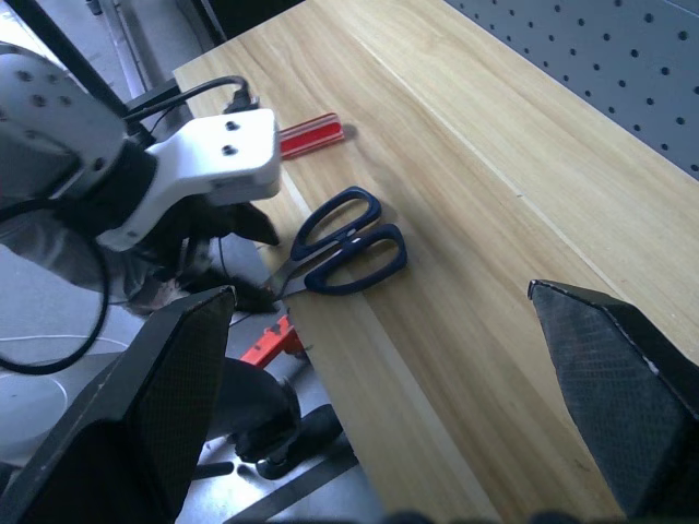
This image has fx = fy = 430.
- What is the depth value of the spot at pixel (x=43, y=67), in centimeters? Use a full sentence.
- Seen from the camera, the spot at pixel (x=43, y=67) lies at a depth of 19.7 cm.
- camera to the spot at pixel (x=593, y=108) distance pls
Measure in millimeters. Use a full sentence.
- The distance from the camera to the spot at pixel (x=593, y=108) is 333 mm.
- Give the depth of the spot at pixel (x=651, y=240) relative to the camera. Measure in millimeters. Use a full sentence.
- From where the picture was taken, the spot at pixel (x=651, y=240) is about 268 mm away.
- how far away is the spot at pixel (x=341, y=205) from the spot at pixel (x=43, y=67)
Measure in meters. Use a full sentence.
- The estimated distance from the spot at pixel (x=341, y=205) to the spot at pixel (x=43, y=67) is 0.208 m.
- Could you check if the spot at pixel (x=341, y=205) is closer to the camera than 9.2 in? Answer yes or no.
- no
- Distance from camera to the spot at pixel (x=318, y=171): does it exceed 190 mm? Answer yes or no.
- yes
